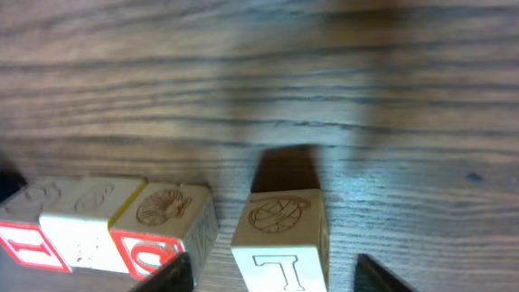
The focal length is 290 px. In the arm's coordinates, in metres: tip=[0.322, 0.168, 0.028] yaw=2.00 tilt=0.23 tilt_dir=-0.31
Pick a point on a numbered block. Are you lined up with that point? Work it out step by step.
Numbered block: at (279, 245)
Spot straight below the gripper: (273, 258)
Gap right in the image ≈ 0.001 m
Gap up in the image ≈ 0.005 m
Image right, in the arm's axes = (cos(yaw), sin(yaw)) = (cos(2.00), sin(2.00)) = (-0.416, 0.909)
Image up, in the arm's axes = (-sin(yaw), cos(yaw)) = (-0.909, -0.416)
Move = gap right × image right + gap up × image up = 0.001 × (-0.416, 0.909) + 0.005 × (-0.909, -0.416) = (-0.005, -0.001) m
Target = tip + move = (0.322, 0.168) + (-0.005, -0.001) = (0.317, 0.167) m
Length of the move = √((-0.005)² + (-0.001)²) = 0.005 m
Lined up (within 0.02 m)? 0.005 < 0.02, so yes
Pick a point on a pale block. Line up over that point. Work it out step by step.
Pale block: at (77, 221)
Spot straight below the gripper: (273, 258)
Gap right in the image ≈ -0.077 m
Gap up in the image ≈ 0.000 m
Image right, in the arm's axes = (cos(yaw), sin(yaw)) = (cos(2.00), sin(2.00)) = (-0.416, 0.909)
Image up, in the arm's axes = (-sin(yaw), cos(yaw)) = (-0.909, -0.416)
Move = gap right × image right + gap up × image up = -0.077 × (-0.416, 0.909) + 0.000 × (-0.909, -0.416) = (0.032, -0.070) m
Target = tip + move = (0.322, 0.168) + (0.032, -0.070) = (0.354, 0.098) m
Length of the move = √(0.032² + (-0.070)²) = 0.077 m
Lined up before the move (within 0.02 m)? 0.077 ≥ 0.02, so no
